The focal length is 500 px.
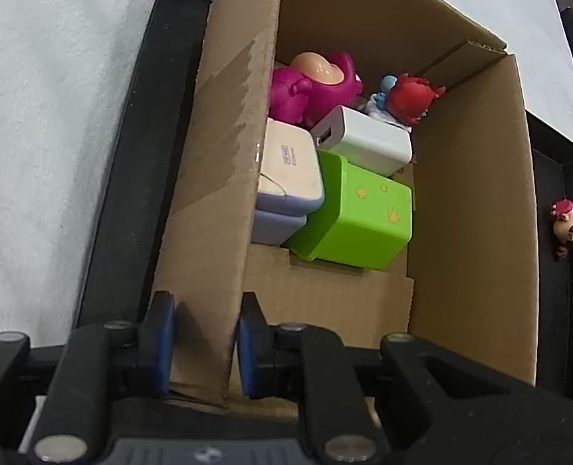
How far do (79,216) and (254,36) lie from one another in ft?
0.375

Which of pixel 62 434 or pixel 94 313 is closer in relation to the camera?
pixel 62 434

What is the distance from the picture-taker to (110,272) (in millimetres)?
212

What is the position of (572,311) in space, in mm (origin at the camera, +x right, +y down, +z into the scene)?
(262, 75, 395)

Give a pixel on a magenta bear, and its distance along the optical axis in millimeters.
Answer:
(304, 86), 243 millimeters

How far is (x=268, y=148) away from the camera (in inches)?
8.23

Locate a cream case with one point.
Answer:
(288,167)

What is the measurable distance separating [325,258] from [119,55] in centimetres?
15.0

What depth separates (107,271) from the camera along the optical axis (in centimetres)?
21.1

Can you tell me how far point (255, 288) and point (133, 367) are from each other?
0.441 feet

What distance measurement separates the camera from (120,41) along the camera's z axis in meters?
0.242

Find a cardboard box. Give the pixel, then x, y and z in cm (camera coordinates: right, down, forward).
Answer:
[465,206], at (9.9, -1.2, 26.0)

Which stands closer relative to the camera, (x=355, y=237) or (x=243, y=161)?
(x=243, y=161)

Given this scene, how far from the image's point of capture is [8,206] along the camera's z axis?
0.643 ft

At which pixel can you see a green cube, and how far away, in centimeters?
[352,221], 22.3 centimeters

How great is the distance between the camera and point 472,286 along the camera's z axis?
0.794 feet

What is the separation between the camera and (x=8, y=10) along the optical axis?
0.213 meters

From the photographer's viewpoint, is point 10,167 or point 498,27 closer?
point 10,167

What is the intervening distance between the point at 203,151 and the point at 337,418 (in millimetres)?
132

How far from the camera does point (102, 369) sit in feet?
0.262

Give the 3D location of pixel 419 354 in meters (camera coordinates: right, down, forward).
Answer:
(0.025, 0.023, 0.089)

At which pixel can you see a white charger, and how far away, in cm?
(365, 141), 24.2 cm
